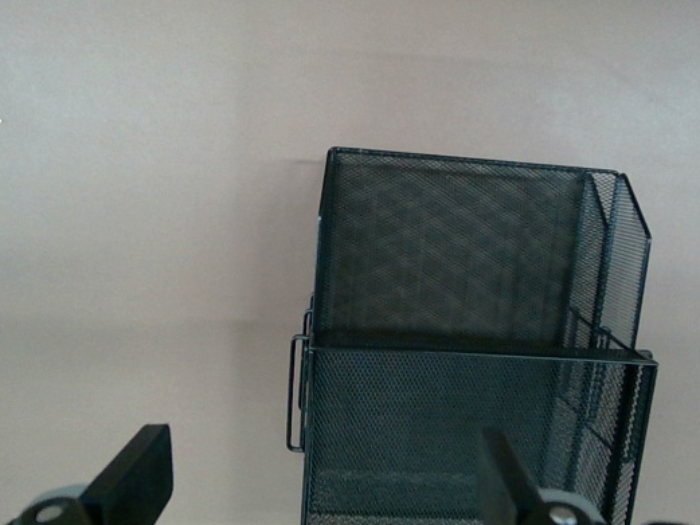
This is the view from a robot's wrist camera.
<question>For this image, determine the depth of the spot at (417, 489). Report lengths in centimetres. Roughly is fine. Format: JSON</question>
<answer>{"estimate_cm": 54}</answer>
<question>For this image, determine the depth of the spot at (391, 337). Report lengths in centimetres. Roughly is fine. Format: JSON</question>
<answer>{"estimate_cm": 51}</answer>
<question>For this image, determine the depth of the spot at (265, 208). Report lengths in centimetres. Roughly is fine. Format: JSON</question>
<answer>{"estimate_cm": 49}</answer>
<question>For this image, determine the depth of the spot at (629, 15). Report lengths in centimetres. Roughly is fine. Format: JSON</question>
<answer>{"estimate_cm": 46}</answer>
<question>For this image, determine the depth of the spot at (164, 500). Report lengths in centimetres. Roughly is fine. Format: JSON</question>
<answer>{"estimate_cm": 15}</answer>
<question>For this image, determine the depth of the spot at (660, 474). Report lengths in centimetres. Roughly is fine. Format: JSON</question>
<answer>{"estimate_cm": 54}</answer>
